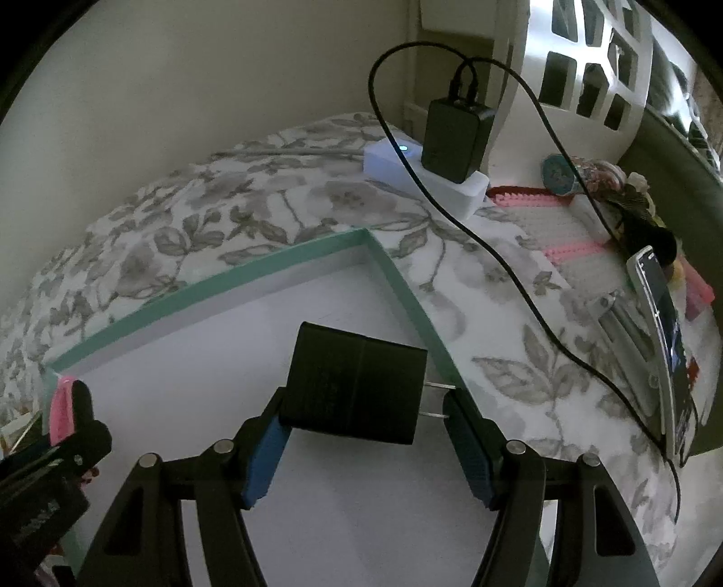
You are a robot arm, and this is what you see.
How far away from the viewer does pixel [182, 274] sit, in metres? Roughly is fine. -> Somewhere near 0.19 metres.
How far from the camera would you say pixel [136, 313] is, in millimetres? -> Approximately 135 millimetres.
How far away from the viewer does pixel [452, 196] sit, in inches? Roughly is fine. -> It's roughly 8 inches from the lens.
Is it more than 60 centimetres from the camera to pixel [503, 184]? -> no
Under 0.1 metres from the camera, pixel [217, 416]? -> no
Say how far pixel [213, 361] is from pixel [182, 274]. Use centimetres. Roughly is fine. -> approx 9 centimetres
